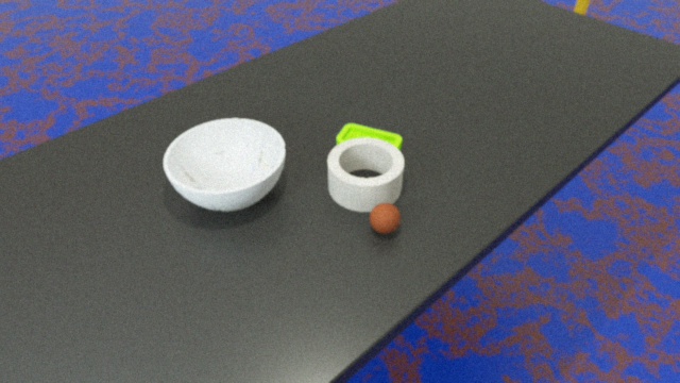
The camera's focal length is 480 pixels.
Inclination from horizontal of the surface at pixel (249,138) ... 67°
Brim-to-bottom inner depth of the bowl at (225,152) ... 7 centimetres
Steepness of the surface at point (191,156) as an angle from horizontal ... 63°
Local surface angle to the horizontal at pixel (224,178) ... 2°
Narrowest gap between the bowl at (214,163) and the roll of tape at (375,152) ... 6 centimetres
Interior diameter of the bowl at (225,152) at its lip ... 15 centimetres
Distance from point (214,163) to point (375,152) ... 24 centimetres
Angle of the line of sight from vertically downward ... 47°
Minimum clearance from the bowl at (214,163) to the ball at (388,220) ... 13 centimetres
